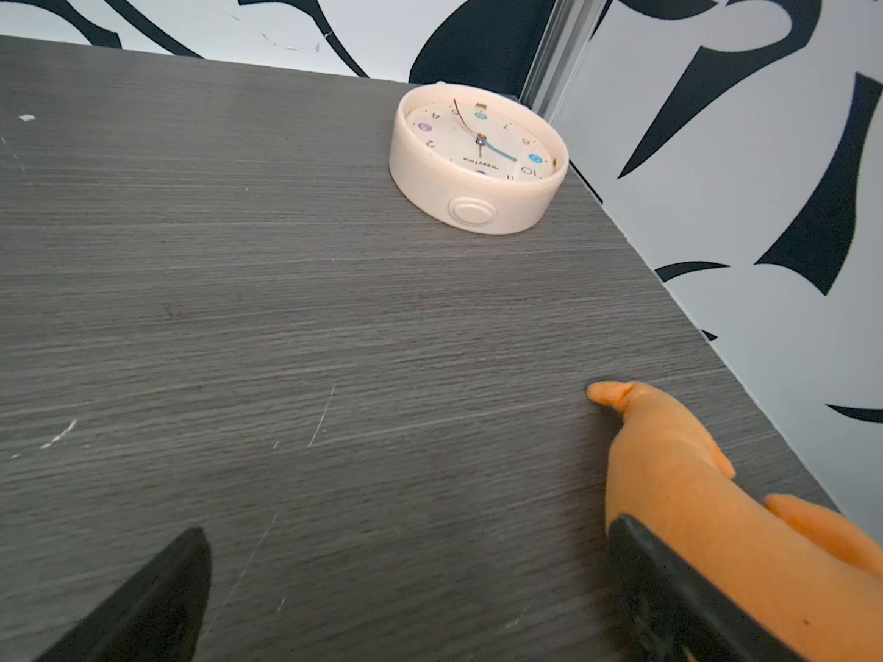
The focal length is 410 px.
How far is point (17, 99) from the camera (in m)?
0.272
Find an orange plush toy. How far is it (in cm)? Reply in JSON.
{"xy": [784, 556], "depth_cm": 11.0}
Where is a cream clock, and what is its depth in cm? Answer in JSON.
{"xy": [479, 157], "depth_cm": 26.6}
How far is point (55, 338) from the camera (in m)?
0.168
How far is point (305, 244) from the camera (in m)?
0.235
